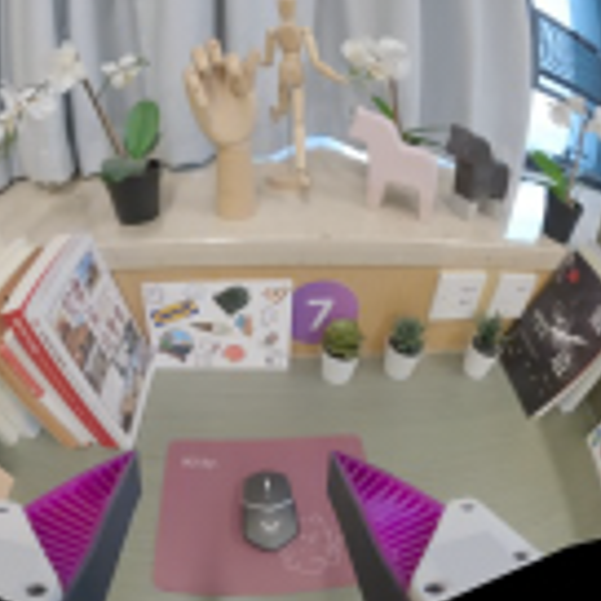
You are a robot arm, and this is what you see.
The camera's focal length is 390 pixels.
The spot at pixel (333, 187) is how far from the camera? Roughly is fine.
~66 centimetres
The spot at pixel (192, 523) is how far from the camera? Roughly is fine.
~39 centimetres
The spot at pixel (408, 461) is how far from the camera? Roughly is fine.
~48 centimetres
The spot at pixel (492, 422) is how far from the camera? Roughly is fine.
~54 centimetres
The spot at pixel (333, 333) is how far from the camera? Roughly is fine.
~55 centimetres
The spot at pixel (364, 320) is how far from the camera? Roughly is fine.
~59 centimetres
